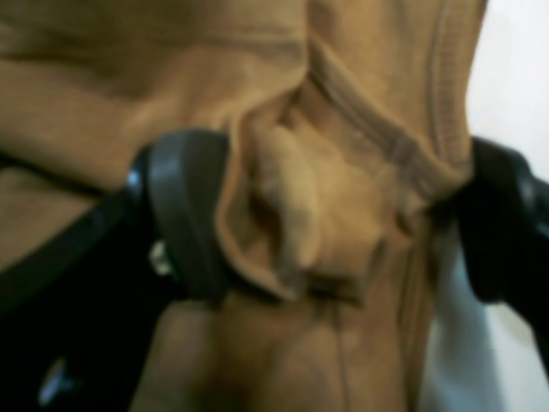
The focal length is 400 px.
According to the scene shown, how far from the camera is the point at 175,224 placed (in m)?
0.079

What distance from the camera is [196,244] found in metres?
0.081

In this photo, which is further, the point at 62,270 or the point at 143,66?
the point at 143,66

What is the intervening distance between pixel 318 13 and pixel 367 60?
1.9 cm

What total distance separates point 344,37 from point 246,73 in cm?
2.8

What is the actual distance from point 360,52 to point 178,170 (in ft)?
0.187

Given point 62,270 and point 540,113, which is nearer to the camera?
point 62,270

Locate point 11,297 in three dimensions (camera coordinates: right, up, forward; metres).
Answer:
(-0.035, -0.012, 0.061)

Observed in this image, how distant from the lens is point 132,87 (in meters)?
0.121

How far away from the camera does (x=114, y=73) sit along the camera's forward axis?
0.120m

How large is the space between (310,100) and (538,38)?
7.5cm

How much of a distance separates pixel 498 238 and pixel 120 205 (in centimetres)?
7.3

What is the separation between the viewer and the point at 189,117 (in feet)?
0.375

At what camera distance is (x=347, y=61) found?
101 mm

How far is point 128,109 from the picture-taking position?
0.121 metres

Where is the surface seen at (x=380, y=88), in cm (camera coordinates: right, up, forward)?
(2.7, 3.0, 9.7)

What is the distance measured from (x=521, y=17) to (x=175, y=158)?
0.366 ft

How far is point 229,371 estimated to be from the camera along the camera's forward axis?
0.334 ft

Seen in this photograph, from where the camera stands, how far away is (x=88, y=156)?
0.387 feet

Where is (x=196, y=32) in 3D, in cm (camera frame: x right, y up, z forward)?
(-2.1, 4.8, 11.3)

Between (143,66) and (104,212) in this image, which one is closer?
(104,212)
